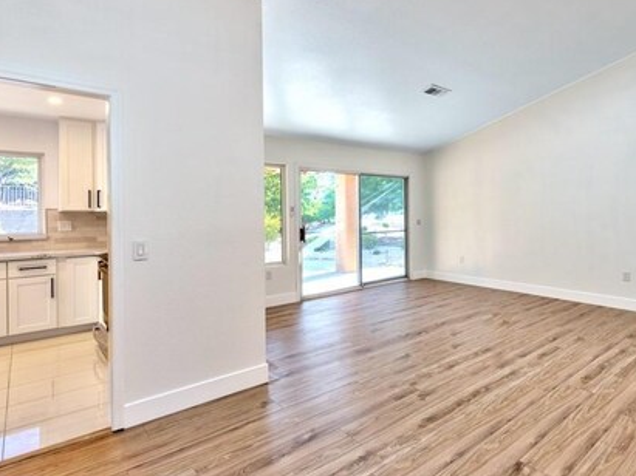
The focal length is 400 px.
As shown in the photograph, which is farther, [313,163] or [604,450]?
[313,163]

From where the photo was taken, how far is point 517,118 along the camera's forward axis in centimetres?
595

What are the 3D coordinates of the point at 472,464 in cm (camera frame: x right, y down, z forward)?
(84, 120, 210)

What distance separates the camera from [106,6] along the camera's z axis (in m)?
2.60

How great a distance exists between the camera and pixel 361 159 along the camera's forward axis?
6966 mm

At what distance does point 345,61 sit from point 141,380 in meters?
3.31

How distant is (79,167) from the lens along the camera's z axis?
5273mm

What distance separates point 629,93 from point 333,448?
5.50 m

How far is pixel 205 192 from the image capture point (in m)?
3.00

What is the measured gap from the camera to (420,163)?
25.5 ft

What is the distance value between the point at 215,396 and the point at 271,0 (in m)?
3.03

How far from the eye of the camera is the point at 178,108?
287 centimetres

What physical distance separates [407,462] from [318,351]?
6.30 ft

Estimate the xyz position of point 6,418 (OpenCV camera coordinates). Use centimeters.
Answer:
(-202, 118, 309)

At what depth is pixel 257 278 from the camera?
326 centimetres

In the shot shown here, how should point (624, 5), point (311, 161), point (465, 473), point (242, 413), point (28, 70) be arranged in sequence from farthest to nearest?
point (311, 161) → point (624, 5) → point (242, 413) → point (28, 70) → point (465, 473)

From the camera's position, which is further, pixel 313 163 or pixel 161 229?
pixel 313 163

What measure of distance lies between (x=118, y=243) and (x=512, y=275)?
571 centimetres

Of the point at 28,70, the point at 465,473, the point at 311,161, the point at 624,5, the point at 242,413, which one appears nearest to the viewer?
the point at 465,473

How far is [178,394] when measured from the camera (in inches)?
117

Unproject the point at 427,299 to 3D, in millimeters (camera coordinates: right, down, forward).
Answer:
(1731, 933, 6057)

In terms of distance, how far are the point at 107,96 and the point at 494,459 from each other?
309cm

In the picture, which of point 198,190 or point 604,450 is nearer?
point 604,450
